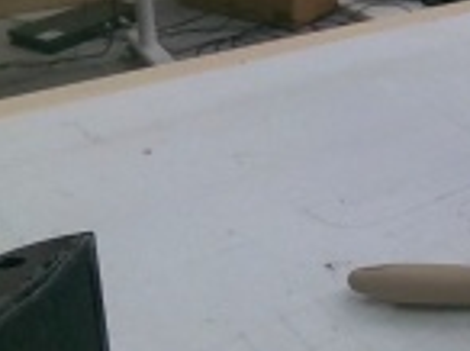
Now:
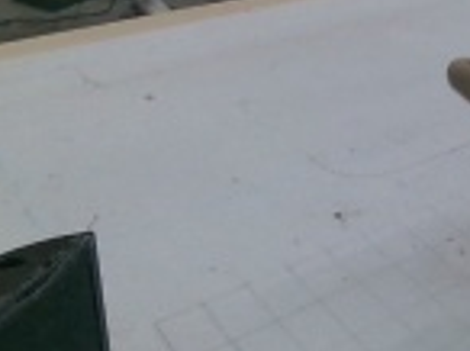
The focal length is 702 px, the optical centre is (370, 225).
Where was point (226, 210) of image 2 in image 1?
[222, 262]
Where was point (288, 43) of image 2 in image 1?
[280, 95]
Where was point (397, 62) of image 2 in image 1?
[385, 112]
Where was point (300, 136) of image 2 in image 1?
[293, 188]
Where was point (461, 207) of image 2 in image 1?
[447, 255]
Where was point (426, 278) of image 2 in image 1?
[413, 326]
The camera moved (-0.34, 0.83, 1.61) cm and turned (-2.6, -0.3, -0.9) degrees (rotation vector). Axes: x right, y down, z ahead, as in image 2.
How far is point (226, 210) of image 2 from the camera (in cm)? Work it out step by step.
Same point in image 1: (222, 262)
Lens distortion: small
With the camera's turn undone = (222, 262) rotated by (2.6, 0.3, 0.9) degrees = (226, 228)
Parallax in y = 228 - 210 = 18 px
Pixels from centre = 228 - 225 = 3 px
Depth = (focal length * move down - pixels from centre * move ahead) / parallax = (702 * 0.83 - 3 * 1.61) / 18 = (582.66 - 4.83) / 18 = 577.83 / 18 = 32.1 cm
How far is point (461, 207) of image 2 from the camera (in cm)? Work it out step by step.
Same point in image 1: (447, 255)
Lens distortion: small
With the camera's turn undone = (447, 255) rotated by (2.6, 0.3, 0.9) degrees = (450, 224)
Parallax in y = 224 - 207 = 17 px
Pixels from centre = 224 - 225 = -1 px
Depth = (focal length * move down - pixels from centre * move ahead) / parallax = (702 * 0.83 - (-1) * 1.61) / 17 = (582.66 - (-1.61)) / 17 = 584.27 / 17 = 34.4 cm
